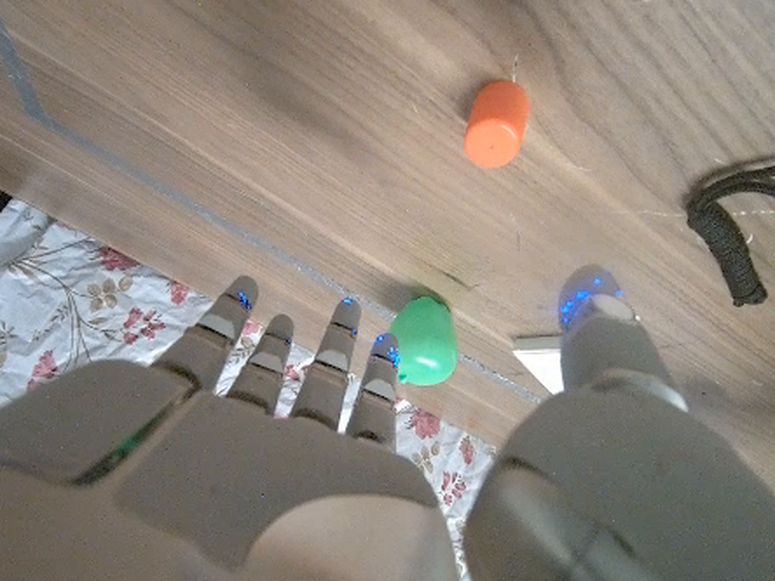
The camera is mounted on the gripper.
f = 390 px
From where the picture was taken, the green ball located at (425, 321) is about 34.6 centimeters away.
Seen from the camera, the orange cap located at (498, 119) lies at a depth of 17.2 centimeters.
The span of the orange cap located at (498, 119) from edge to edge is 2.4 centimeters.
